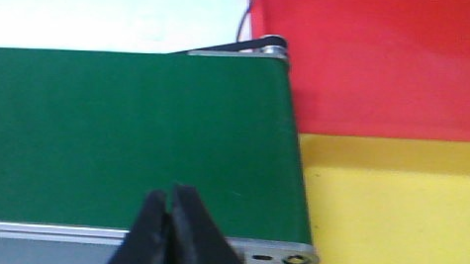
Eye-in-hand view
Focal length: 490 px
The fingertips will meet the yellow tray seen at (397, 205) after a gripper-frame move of 7 inches right, 5 inches down and 9 inches forward.
